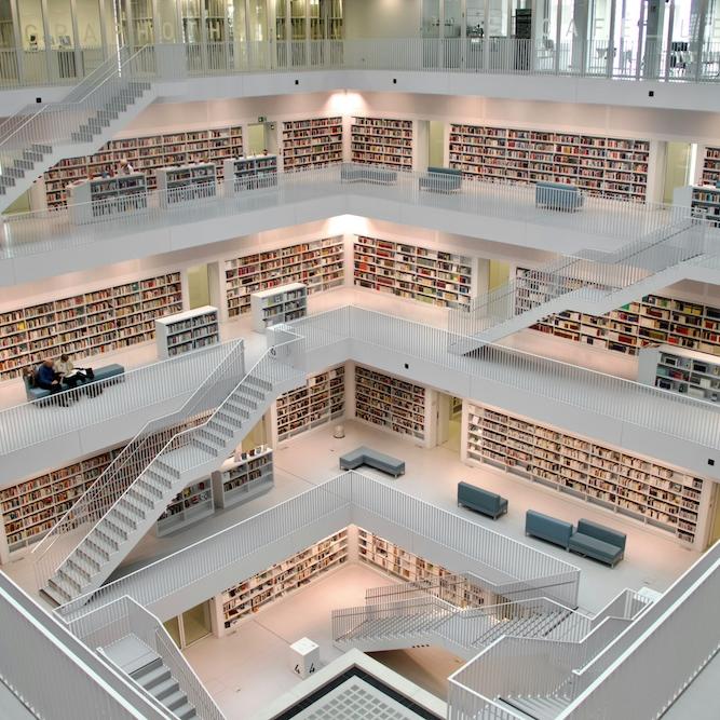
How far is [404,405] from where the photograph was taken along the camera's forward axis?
21.2 m

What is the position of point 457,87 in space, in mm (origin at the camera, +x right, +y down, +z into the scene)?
(2132, -5969, 19281)

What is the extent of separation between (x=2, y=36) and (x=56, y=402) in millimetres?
7151

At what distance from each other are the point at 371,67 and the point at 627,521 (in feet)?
40.1

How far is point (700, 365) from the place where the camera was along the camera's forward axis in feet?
52.9

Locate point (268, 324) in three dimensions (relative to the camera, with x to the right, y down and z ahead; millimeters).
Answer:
(-2079, -807, 19906)

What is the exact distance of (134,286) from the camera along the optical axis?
18719 millimetres

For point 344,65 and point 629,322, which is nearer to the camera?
point 629,322

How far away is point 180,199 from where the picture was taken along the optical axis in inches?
744

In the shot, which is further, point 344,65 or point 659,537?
point 344,65

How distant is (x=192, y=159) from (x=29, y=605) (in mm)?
16421

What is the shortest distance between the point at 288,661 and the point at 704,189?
11686mm

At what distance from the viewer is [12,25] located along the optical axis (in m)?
16.7

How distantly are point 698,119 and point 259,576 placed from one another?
40.8 feet

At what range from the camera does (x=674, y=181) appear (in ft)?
60.4

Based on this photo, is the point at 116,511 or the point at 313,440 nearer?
the point at 116,511

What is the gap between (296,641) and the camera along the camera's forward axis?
16.9 m

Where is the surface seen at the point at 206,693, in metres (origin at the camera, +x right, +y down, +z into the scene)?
(-2.22, 4.83, 12.72)

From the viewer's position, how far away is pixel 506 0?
1961 cm

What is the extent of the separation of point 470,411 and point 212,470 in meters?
6.47

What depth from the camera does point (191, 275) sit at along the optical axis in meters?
22.2
